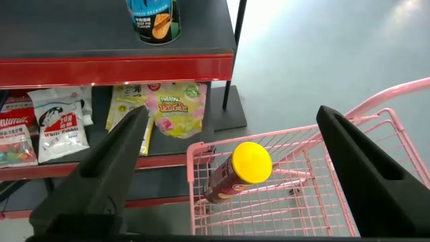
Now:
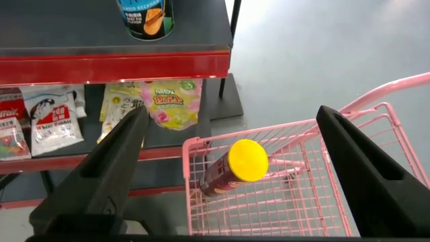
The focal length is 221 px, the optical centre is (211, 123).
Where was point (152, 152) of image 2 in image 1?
[155, 159]
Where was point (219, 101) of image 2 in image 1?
[223, 113]
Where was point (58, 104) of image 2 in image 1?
[66, 112]
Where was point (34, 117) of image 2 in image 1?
[43, 125]
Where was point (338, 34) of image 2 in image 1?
[340, 47]
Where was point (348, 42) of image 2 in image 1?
[349, 55]
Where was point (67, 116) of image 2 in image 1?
[74, 124]
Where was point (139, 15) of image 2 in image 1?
[148, 19]
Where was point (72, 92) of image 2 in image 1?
[80, 101]
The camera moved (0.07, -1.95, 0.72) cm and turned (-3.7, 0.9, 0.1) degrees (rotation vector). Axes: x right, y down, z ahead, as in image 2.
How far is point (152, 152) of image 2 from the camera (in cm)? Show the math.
In image 1: (155, 159)
Lens distortion: small
With the camera's turn undone = (155, 159) rotated by (3.7, -0.9, -0.1) degrees = (152, 145)
Disparity in y = 145 - 152 = -7 px, too small to triangulate
Depth by eye: about 65.0 cm
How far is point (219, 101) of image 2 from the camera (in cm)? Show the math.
In image 1: (223, 113)
Lens distortion: small
With the camera's turn undone = (223, 113) rotated by (3.7, -0.9, -0.1) degrees = (220, 99)
Disparity in y = 99 - 101 = -2 px, too small to triangulate
Depth by eye: about 126.9 cm
